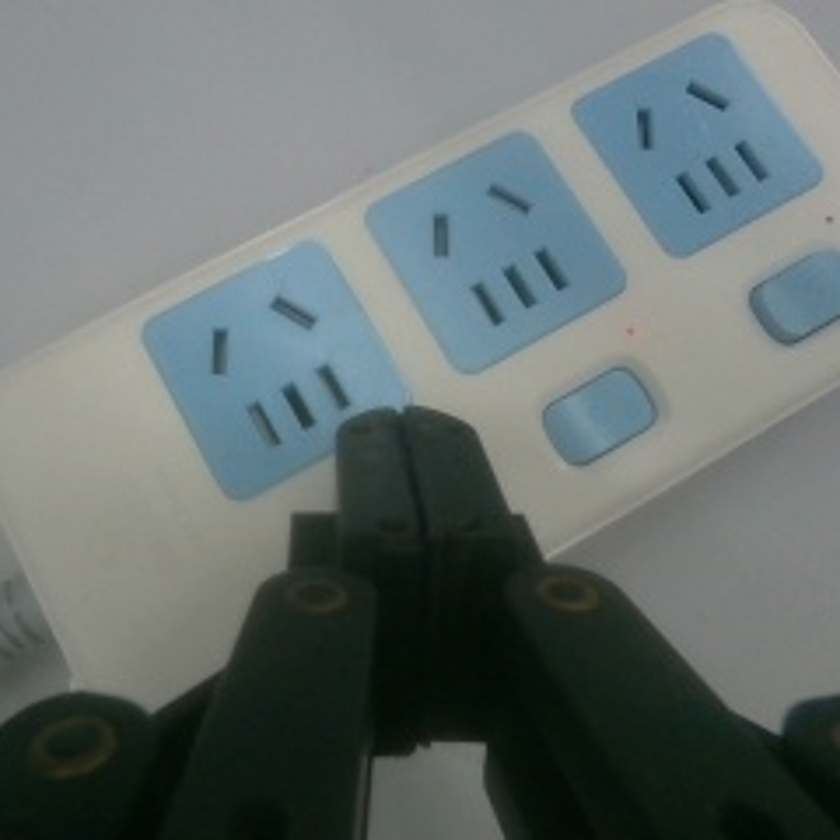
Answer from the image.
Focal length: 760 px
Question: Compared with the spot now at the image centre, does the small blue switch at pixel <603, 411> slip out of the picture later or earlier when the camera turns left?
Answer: earlier

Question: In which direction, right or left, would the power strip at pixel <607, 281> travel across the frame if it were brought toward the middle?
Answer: left

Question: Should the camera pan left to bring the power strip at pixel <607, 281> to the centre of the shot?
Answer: no

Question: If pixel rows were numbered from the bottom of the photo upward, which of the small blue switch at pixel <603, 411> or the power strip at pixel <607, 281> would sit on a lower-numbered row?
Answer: the small blue switch

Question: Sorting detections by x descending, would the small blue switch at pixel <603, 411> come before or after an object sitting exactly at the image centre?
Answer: before

